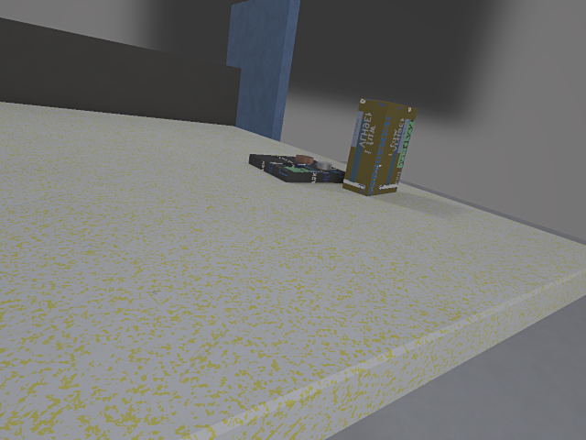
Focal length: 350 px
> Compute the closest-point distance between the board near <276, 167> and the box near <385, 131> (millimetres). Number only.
15
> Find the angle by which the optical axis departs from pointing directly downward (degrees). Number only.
72
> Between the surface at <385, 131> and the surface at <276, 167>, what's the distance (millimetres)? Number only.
122
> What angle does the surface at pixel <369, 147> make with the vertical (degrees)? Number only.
0
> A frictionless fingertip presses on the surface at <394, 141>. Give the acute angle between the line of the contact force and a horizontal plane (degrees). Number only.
0
